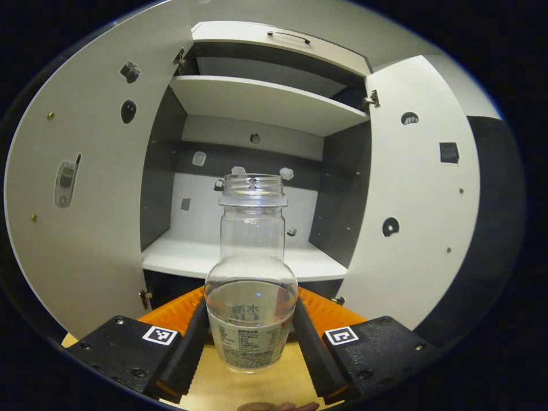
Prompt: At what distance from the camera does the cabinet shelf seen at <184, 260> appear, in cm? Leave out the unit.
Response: 33.4

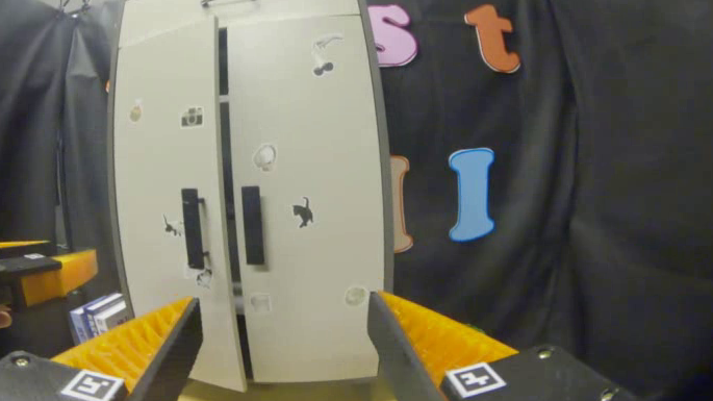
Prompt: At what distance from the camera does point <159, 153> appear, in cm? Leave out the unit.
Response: 47.5

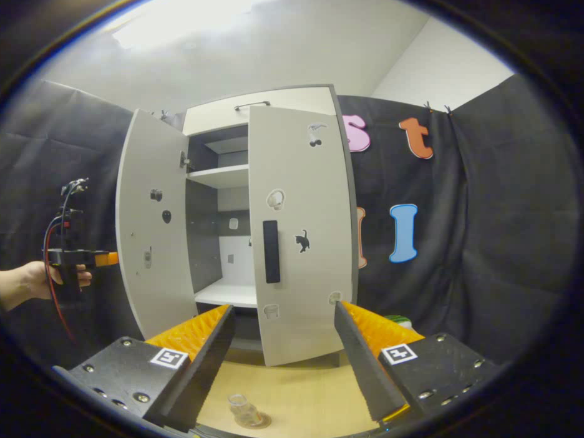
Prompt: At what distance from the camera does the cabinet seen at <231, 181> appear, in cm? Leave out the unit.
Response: 68.7

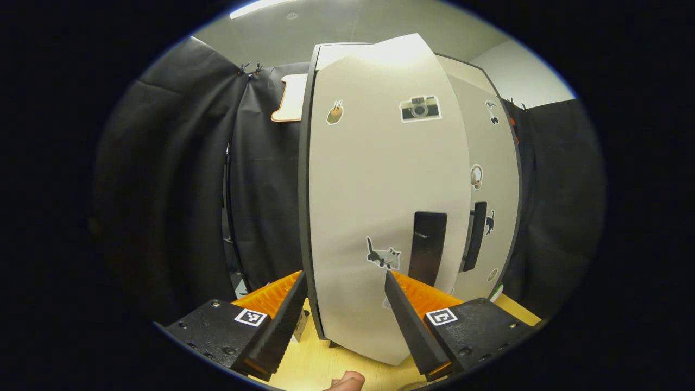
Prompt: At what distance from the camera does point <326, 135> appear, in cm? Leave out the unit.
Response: 26.7

